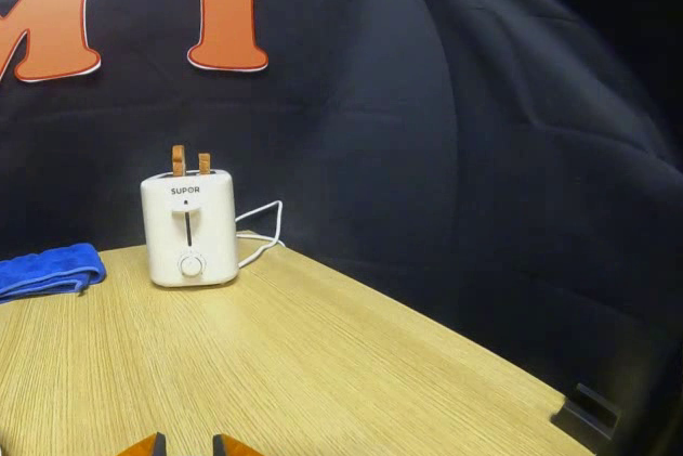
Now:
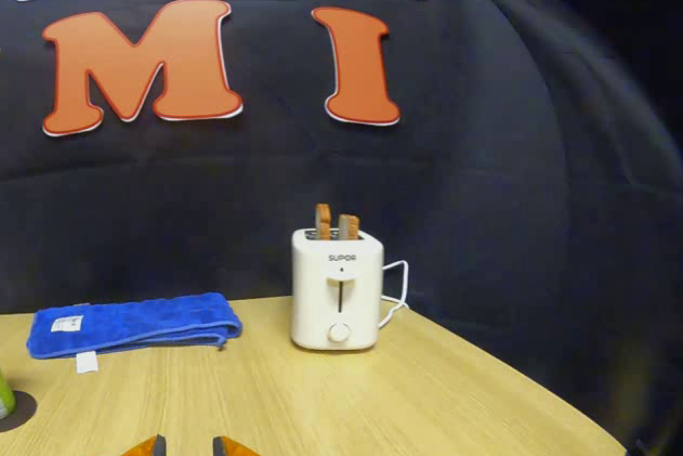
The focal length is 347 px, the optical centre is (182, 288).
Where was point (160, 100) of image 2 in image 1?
[22, 64]
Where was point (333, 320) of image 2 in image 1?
[184, 254]
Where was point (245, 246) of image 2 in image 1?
[108, 197]
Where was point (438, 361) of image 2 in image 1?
[308, 291]
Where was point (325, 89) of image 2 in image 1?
[189, 41]
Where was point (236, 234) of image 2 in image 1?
[98, 186]
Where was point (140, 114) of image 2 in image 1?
[2, 80]
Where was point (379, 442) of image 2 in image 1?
[227, 371]
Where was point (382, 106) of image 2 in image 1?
[249, 53]
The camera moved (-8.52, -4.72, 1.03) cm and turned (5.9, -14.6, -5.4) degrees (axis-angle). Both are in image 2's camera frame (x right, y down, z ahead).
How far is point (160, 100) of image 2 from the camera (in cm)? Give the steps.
In image 1: (22, 64)
Lens distortion: too large to triangulate
Depth by eye ≈ 57.8 cm
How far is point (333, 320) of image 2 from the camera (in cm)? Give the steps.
In image 1: (184, 254)
Lens distortion: too large to triangulate
Depth by eye ≈ 45.7 cm
